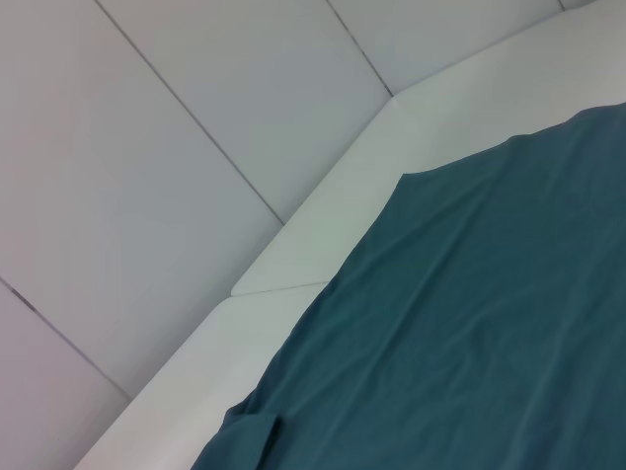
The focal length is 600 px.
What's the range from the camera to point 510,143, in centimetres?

69.6 cm

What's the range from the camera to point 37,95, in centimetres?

90.5 cm

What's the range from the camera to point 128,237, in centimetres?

97.8 cm

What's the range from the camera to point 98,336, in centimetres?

96.0 cm

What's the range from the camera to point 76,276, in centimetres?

94.0 cm

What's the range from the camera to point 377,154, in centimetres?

102.7 cm

